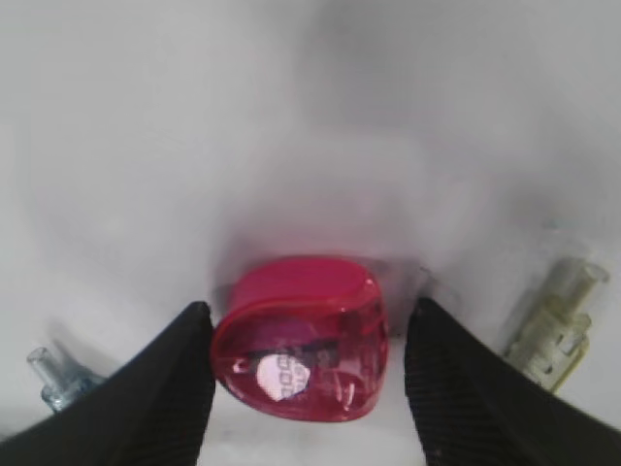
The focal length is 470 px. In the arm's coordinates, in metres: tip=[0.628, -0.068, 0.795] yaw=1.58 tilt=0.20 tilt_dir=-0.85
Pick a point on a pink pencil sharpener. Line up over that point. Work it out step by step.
Pink pencil sharpener: at (302, 340)
Going straight down, the gripper lands at: (307, 315)
Gap right in the picture ~ 0.001 m
Gap up in the picture ~ 0.004 m
Picture right, in the arm's axes = (cos(yaw), sin(yaw)) = (cos(1.58), sin(1.58)) = (-0.009, 1.000)
Picture up, in the arm's axes = (-sin(yaw), cos(yaw)) = (-1.000, -0.009)
Move = gap right * picture right + gap up * picture up = 0.001 * (-0.009, 1.000) + 0.004 * (-1.000, -0.009) = (-0.004, 0.001) m
New position = tip + move = (0.628, -0.068) + (-0.004, 0.001) = (0.624, -0.067) m
Distance to move = sqrt((-0.004)**2 + 0.001**2) = 0.004 m
Already lined up (within 0.02 m)? 0.004 < 0.02, so yes
